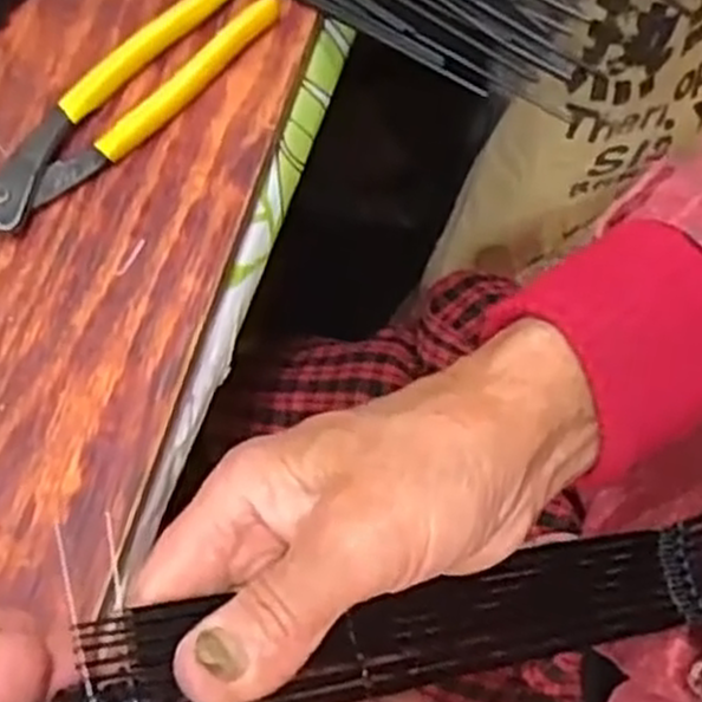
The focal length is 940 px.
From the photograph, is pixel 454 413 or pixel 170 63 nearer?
pixel 454 413

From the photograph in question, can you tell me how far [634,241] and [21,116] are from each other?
29.5 centimetres

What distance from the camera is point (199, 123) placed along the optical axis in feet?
1.42

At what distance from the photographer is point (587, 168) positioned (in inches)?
27.84

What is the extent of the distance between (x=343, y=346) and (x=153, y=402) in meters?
0.24

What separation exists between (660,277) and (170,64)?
0.26 metres

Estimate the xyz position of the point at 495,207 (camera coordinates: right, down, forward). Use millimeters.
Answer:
(118, -117, 775)

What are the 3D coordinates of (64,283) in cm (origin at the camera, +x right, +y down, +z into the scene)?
(-12.8, -3.0, 41.6)

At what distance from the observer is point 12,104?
17.45 inches

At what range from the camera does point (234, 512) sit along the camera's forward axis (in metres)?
0.25

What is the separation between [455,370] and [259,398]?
0.37 m

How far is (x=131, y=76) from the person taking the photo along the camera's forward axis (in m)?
0.44

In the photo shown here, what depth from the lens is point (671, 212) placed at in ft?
0.97

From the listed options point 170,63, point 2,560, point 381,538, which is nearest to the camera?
point 381,538

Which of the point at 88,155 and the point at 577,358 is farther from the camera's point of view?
the point at 88,155

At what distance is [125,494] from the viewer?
1.279ft

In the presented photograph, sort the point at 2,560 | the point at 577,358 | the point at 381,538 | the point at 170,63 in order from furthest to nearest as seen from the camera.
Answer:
the point at 170,63 → the point at 2,560 → the point at 577,358 → the point at 381,538

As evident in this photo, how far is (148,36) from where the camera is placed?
0.43 meters

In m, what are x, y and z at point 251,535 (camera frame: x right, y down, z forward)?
(-0.027, 0.051, 0.257)

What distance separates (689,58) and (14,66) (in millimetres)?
462

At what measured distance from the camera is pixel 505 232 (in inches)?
31.44

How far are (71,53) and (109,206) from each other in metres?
0.08

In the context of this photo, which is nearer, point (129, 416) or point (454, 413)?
point (454, 413)
